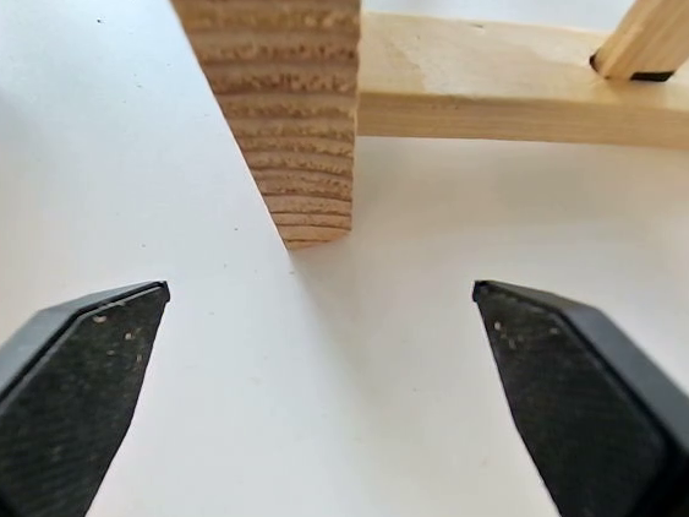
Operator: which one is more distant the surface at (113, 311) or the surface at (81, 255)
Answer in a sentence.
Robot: The surface at (81, 255) is farther.
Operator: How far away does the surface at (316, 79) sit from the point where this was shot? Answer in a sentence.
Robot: That's 6.7cm.
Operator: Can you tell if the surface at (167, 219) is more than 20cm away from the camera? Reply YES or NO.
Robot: NO
